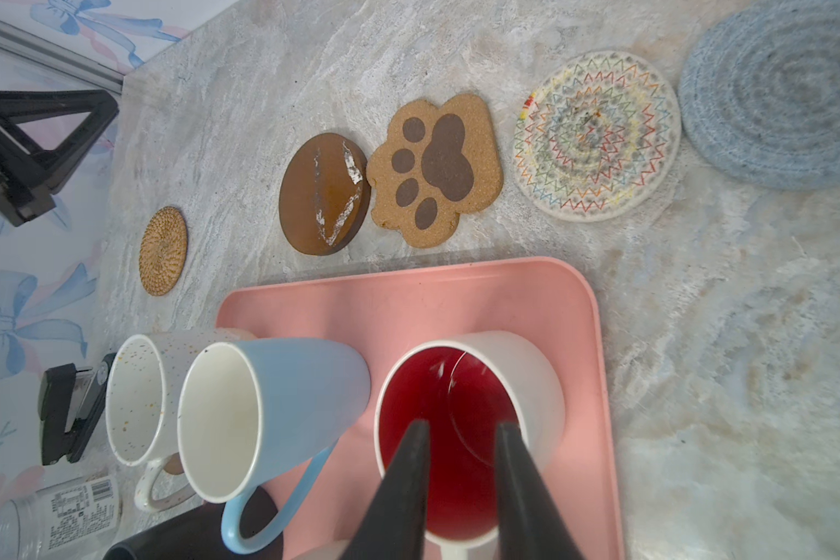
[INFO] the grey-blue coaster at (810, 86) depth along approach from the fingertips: 14.3 centimeters
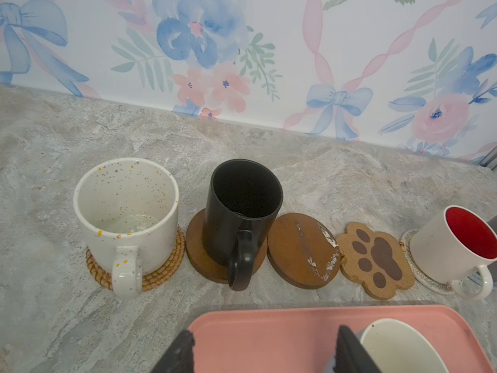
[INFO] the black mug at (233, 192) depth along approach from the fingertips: 22.8 centimeters
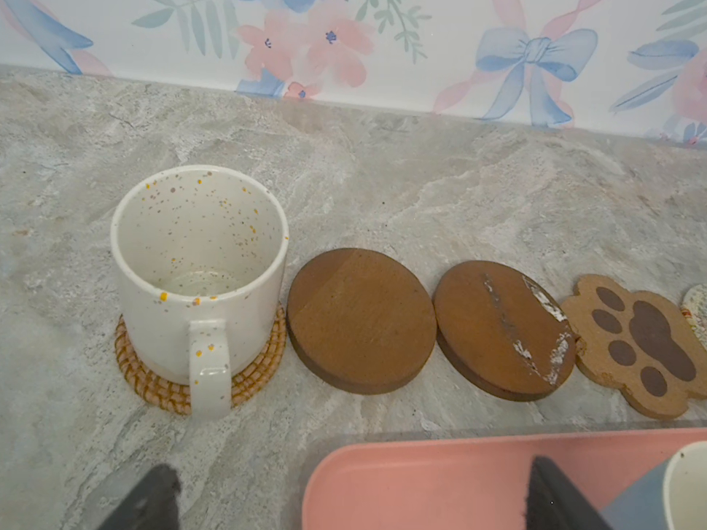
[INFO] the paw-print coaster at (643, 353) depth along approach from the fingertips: 22.7 centimeters
